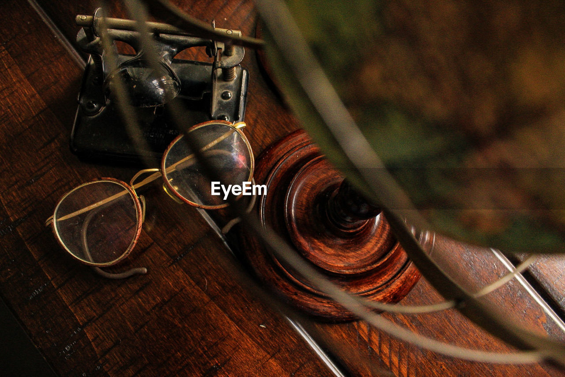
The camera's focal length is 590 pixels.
Is the round eyeglass lens near (x=217, y=155)'s width under 2.3 cm? Yes or no?
no
How far off is the black metal base from whoever took this picture?
32.9 cm
The black metal base: how long?
10.4 cm
how far away is the eyeglasses from the camera in this shot
32.4 cm
Need the eyeglasses's length.
11.8 cm
How much length does the gold wire eyeglass frame have?
12.0 cm
